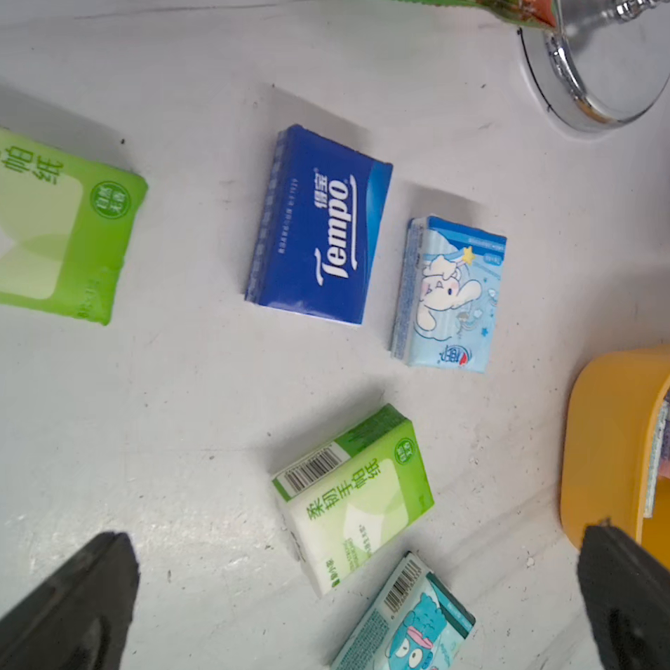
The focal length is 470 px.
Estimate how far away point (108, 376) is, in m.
0.19
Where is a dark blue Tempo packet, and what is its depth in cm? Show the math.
Location: (327, 186)
Edges: (263, 212), (377, 235)
Apparent size = sqrt((377 - 263)^2 + (235 - 212)^2) = 116 px
Actual size ≈ 5.3 cm
Distance = focal length * actual size / apparent size = 470 * 5.3 / 116 = 21.5 cm
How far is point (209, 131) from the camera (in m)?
0.20
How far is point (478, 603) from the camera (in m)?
0.32
